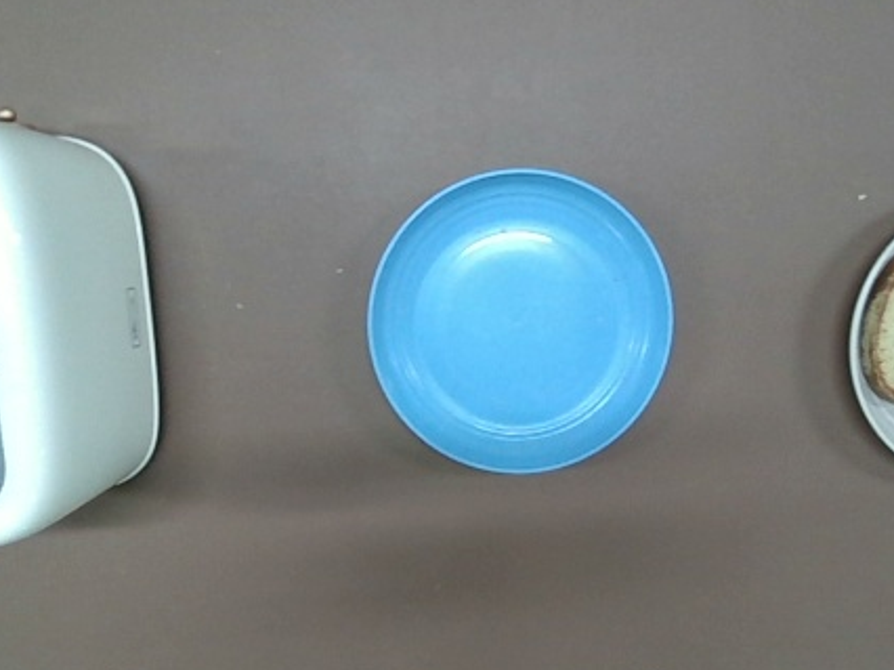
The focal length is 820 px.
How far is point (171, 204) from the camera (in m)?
0.544
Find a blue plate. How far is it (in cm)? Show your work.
Location: (521, 305)
Opposite edges: (368, 321), (672, 321)
Size in the image = 672 − 368 = 304 px
Real size ≈ 20.0 cm
Distance from the camera = focal length × real size / size in the image = 820 × 20.0 / 304 = 53.9 cm
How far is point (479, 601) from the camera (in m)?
0.589
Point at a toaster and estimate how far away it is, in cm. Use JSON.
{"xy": [1, 229], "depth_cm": 39.1}
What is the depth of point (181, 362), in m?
0.561
